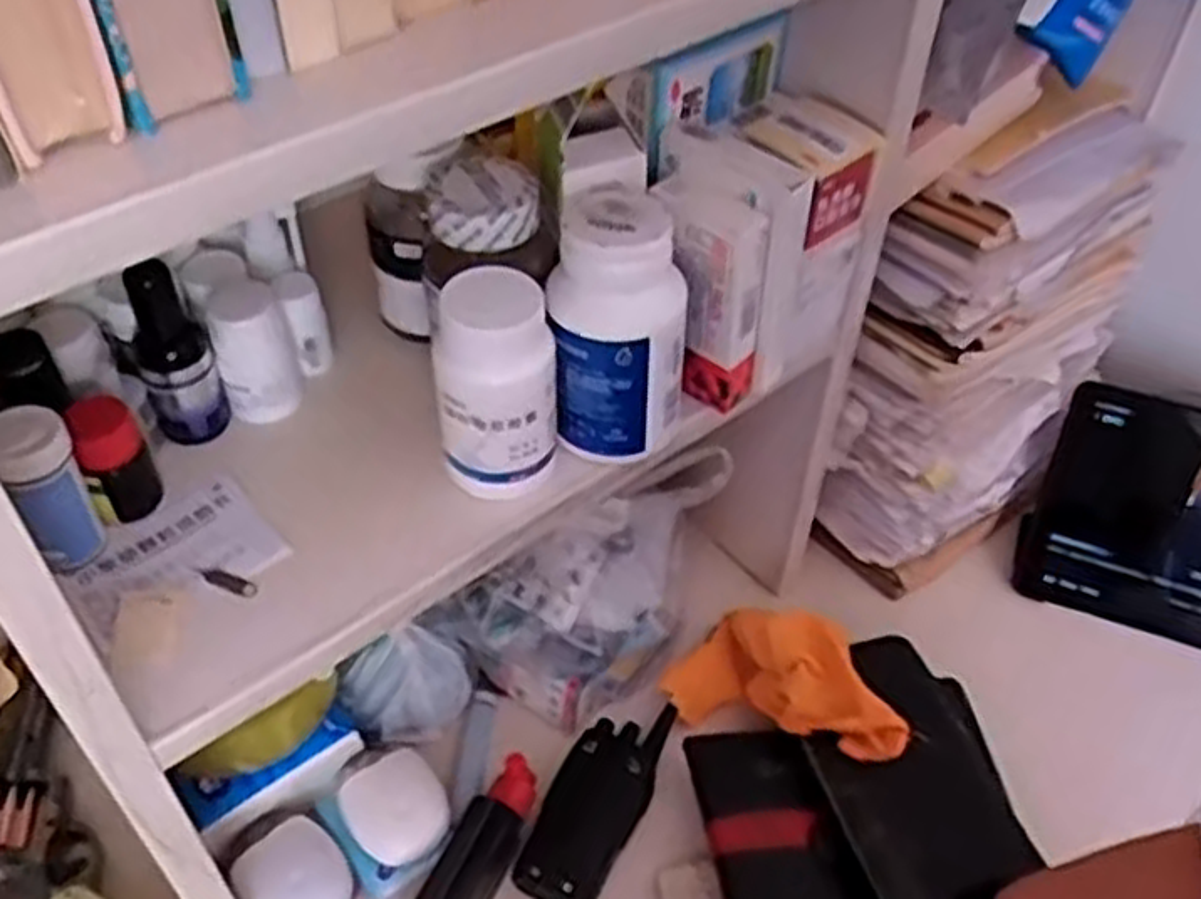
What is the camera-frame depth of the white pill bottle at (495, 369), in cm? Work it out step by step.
Opposite edges: (490, 265), (499, 498)
Physical size across the view ≈ 10.3 cm
Size in the image = √((499 - 490)² + (498 - 265)²) = 233 px
Focal length ≈ 1080 px
Depth = focal length · physical size / size in the image = 1080 · 10.3 / 233 = 47.7 cm
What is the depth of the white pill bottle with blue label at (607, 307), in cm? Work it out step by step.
Opposite edges: (616, 185), (616, 461)
Physical size across the view ≈ 12.5 cm
Size in the image = 461 - 185 = 276 px
Depth = focal length · physical size / size in the image = 1080 · 12.5 / 276 = 48.9 cm
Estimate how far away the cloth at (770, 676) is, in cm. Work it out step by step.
Opposite edges: (660, 681), (910, 734)
Physical size across the view ≈ 16.0 cm
Size in the image = √((910 - 660)² + (734 - 681)²) = 256 px
Depth = focal length · physical size / size in the image = 1080 · 16.0 / 256 = 67.5 cm
